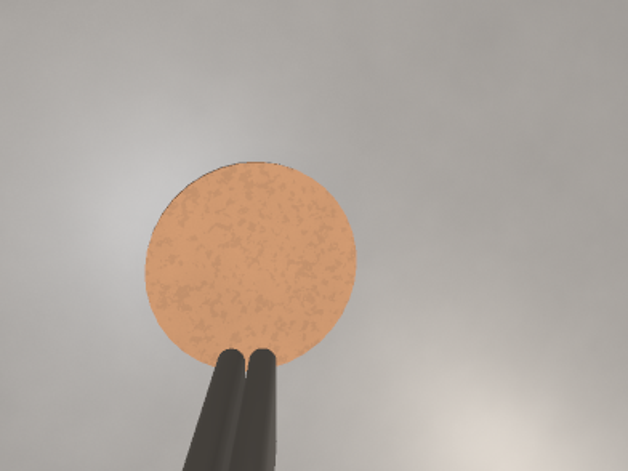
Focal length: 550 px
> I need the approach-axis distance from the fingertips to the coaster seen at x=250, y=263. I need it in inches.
4.6 inches.
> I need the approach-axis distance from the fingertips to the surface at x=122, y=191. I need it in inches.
4.4 inches.
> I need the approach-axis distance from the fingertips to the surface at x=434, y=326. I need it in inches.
5.5 inches.
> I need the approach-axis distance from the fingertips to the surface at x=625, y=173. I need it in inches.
6.4 inches.
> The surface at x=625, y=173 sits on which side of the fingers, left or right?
Right.
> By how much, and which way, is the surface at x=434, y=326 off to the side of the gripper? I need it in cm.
Right by 7.5 centimetres.
